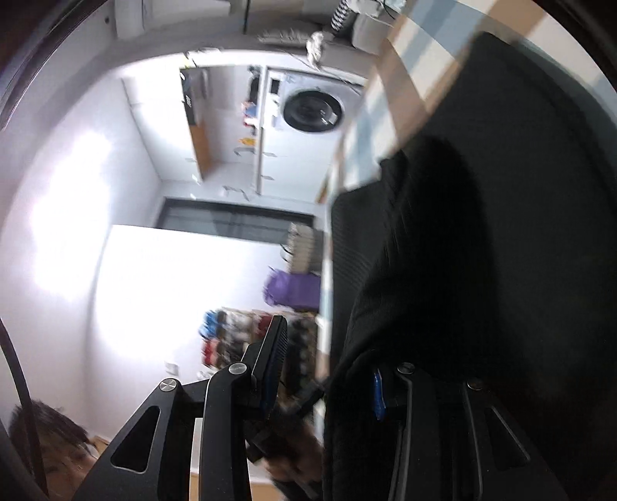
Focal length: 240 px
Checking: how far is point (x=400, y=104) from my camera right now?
0.8 feet
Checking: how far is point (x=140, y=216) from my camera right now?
9.3 feet
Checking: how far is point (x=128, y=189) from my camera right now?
7.9 feet
